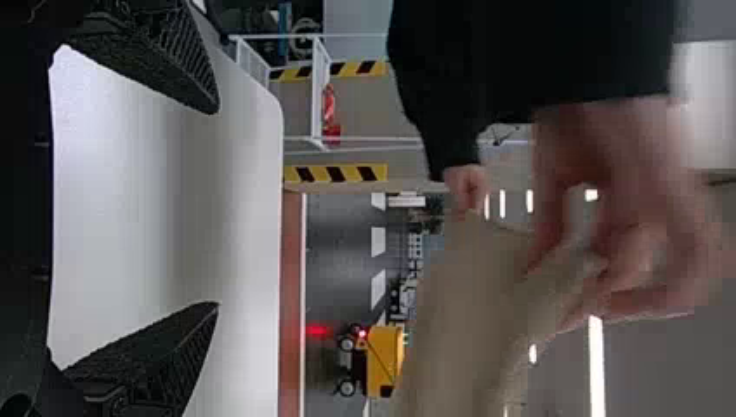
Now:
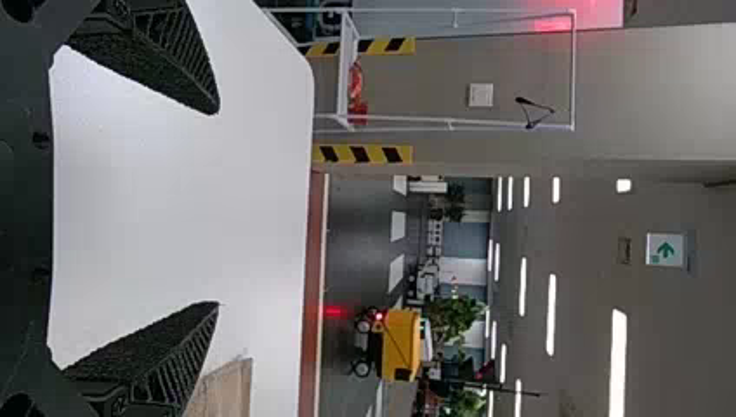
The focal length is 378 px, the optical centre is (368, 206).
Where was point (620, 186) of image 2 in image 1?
[589, 195]
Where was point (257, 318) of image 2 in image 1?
[230, 347]
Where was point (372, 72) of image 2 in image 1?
[344, 94]
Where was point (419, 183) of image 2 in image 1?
[397, 198]
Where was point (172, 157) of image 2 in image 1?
[142, 203]
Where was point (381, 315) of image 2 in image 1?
[364, 332]
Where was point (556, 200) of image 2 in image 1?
[530, 210]
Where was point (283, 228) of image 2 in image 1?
[254, 258]
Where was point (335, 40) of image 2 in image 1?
[308, 65]
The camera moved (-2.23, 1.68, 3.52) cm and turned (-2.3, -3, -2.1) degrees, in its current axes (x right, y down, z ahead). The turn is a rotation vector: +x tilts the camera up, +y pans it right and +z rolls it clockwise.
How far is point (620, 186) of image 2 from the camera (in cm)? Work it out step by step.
Same point in image 1: (589, 195)
Lens distortion: small
With the camera's turn undone = (589, 195) rotated by (2.3, 3, 2.1) degrees = (617, 188)
Shift in x = 617 − 620 = -3 px, too small to triangulate
Depth by eye ≈ 372.7 cm
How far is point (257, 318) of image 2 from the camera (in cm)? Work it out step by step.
Same point in image 1: (230, 347)
Lens distortion: small
With the camera's turn undone = (230, 347) rotated by (2.3, 3, 2.1) degrees = (249, 323)
Shift in x = 249 − 257 = -8 px, too small to triangulate
Depth by eye ≈ 45.0 cm
